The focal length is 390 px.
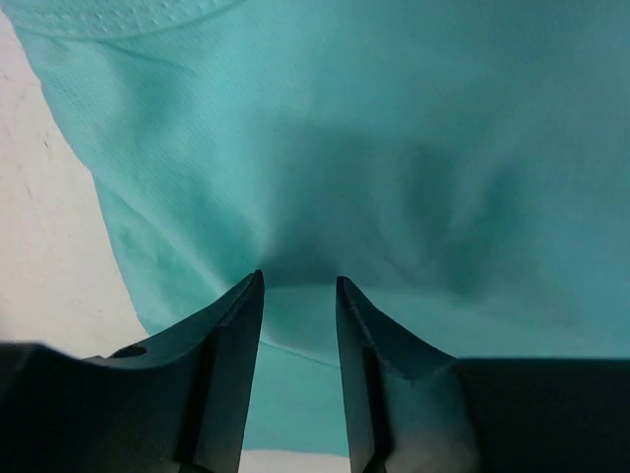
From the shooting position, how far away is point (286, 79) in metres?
0.112

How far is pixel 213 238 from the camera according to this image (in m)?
0.152

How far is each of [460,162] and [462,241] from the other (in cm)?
3.2

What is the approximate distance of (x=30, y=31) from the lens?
0.371 feet

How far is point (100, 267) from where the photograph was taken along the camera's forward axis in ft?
0.568

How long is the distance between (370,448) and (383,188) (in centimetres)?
8.3

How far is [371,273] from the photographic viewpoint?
15.3cm

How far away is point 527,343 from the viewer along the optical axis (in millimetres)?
169

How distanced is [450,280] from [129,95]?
0.132 metres

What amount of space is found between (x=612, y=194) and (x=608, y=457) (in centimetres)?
11.9

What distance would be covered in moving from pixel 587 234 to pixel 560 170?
0.095ft

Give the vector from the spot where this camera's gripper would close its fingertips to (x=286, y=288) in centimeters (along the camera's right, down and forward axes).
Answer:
(-0.5, 0.3, 1.4)

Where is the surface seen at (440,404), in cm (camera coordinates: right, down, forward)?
(1.2, 1.6, 3.7)

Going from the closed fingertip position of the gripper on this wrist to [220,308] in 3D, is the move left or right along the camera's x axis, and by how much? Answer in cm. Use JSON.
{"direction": "left", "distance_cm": 1.9}

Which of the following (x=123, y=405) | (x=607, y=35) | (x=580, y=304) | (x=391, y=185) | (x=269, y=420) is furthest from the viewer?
(x=269, y=420)

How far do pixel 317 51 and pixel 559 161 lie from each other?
79 millimetres

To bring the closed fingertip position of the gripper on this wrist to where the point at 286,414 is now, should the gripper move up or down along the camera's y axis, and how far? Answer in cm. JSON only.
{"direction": "down", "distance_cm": 8.9}

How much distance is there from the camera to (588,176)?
0.116 metres

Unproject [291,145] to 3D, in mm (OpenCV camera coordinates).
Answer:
(-7, -30, 125)

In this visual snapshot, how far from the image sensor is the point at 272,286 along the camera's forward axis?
0.164 metres

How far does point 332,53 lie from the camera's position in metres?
0.106

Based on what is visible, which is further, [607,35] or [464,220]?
[464,220]

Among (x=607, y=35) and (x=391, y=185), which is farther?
(x=391, y=185)

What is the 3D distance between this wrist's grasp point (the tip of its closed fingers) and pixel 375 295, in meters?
0.034

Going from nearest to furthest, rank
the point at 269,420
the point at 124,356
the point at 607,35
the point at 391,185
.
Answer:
the point at 124,356 → the point at 607,35 → the point at 391,185 → the point at 269,420

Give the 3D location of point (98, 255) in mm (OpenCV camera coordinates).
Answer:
(-94, 7, 168)

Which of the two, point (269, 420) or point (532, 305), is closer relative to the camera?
point (532, 305)
